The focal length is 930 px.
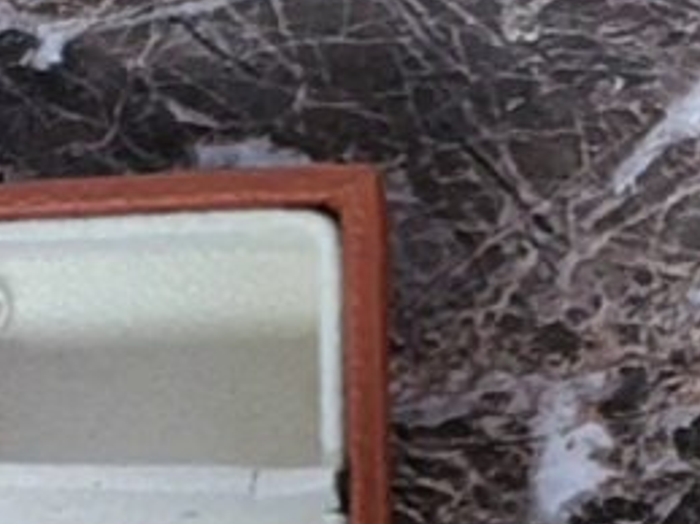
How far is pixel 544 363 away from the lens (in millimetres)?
99

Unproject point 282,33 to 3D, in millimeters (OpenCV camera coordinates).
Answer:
(-8, -26, 104)

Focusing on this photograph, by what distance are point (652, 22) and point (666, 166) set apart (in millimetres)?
17

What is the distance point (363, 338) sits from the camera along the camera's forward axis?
77mm

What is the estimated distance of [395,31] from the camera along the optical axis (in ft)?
0.339

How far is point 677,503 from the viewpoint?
9.6cm

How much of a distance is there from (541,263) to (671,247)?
0.015 m

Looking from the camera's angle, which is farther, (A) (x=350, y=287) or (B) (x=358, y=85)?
(B) (x=358, y=85)

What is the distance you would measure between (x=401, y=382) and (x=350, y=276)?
0.026m

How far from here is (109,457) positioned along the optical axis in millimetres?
98

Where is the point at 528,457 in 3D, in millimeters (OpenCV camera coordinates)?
(19, 21, 98)

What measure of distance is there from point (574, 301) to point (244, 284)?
3.6 centimetres

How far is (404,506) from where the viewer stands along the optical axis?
9.9cm

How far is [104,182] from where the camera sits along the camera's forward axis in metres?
0.082

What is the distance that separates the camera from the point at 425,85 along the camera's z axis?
0.102m

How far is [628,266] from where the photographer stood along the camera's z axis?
99mm

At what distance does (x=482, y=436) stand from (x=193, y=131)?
4.7cm

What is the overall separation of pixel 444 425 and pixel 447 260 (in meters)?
0.018

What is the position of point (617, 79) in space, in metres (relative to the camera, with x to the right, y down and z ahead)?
(0.030, -0.021, 0.101)

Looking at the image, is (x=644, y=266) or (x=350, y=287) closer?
(x=350, y=287)

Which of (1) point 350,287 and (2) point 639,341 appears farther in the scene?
(2) point 639,341
